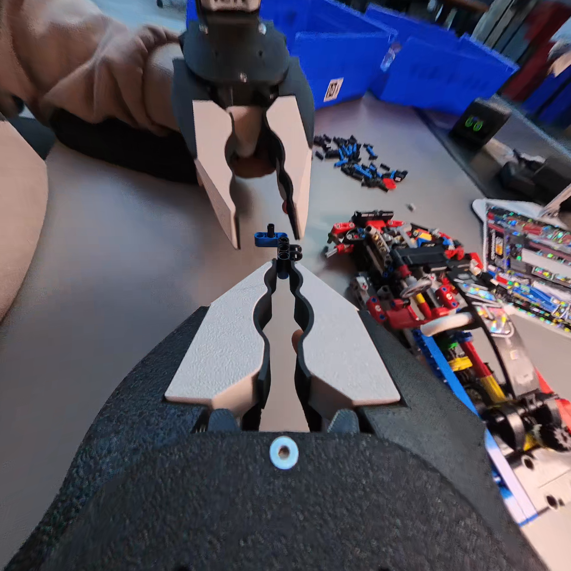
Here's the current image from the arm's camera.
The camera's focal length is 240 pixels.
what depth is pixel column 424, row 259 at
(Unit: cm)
20 cm.

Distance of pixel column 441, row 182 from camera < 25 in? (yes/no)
Yes.

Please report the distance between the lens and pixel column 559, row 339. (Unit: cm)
25 cm.

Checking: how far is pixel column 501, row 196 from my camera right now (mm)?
399 mm.

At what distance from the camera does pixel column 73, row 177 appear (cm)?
23 cm.

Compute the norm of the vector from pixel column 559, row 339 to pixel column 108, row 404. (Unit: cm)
38 cm.

